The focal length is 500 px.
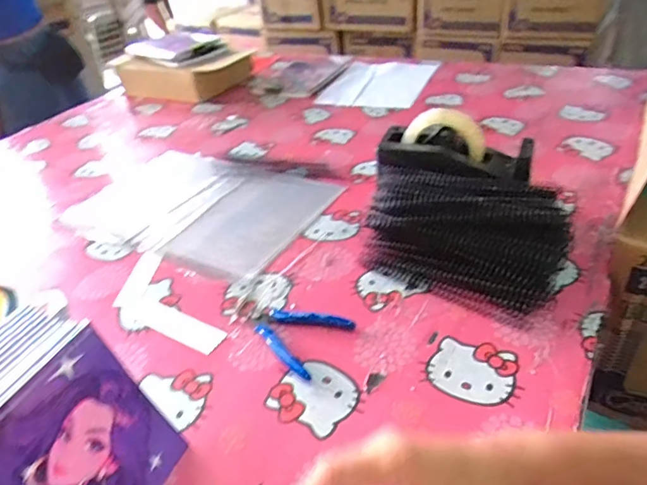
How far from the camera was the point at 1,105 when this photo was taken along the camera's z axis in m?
1.766

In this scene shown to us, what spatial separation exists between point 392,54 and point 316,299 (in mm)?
1945

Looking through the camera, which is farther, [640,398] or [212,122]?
[212,122]

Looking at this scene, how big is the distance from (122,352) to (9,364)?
0.619 ft

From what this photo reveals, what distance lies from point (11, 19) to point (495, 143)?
1.625m

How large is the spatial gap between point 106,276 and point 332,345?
33.0 cm

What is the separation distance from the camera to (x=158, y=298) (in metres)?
0.608

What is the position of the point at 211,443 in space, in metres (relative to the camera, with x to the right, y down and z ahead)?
(-0.099, 0.178, 0.442)

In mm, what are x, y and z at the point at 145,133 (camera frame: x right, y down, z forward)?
(-390, -239, 1096)

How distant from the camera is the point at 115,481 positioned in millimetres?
384

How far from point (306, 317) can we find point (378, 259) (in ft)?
0.410

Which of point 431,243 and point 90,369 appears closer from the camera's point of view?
point 90,369

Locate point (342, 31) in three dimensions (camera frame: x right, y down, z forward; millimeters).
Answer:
(82, -935, 2212)

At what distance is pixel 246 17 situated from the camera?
2695 millimetres

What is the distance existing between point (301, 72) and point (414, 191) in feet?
2.596

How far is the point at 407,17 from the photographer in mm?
2141

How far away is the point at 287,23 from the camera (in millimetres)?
2291

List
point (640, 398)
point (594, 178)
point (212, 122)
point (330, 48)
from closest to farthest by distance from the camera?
point (640, 398) → point (594, 178) → point (212, 122) → point (330, 48)

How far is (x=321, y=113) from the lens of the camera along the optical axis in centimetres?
106.6

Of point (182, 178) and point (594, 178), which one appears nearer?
point (594, 178)

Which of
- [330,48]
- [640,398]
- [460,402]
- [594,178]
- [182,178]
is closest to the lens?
[460,402]

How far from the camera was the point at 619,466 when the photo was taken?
29.6cm

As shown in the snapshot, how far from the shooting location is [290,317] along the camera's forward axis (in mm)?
540
